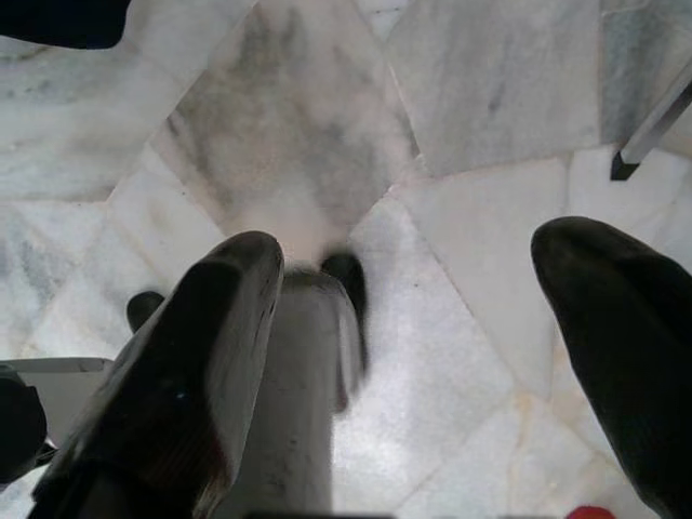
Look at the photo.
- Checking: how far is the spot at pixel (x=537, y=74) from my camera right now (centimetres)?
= 57.9
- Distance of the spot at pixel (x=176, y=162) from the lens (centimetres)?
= 62.1
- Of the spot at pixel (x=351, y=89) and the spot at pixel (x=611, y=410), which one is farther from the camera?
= spot at pixel (x=351, y=89)
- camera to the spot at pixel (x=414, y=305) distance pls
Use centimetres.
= 61.1
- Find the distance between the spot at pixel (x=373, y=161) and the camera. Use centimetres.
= 59.9
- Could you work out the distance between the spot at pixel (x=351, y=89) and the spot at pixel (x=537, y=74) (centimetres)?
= 24.8
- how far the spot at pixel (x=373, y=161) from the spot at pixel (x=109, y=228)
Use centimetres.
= 39.4
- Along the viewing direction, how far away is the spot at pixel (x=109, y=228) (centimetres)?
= 63.4
